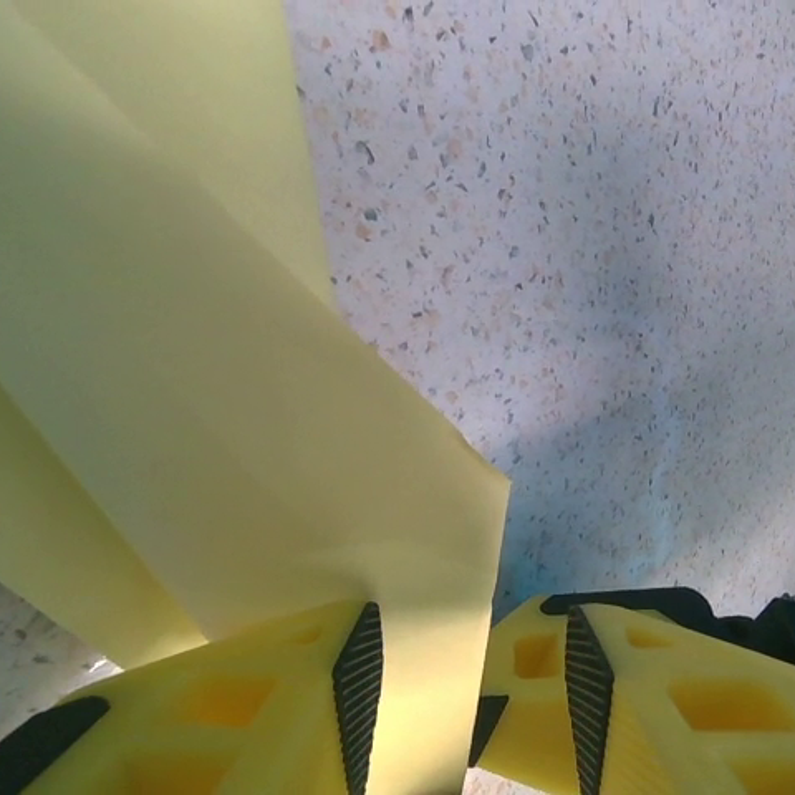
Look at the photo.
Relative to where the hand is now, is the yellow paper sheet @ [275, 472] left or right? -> It's left for the yellow paper sheet @ [275, 472].
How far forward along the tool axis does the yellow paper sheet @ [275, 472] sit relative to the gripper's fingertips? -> Roughly 11 millimeters ahead of the tips.
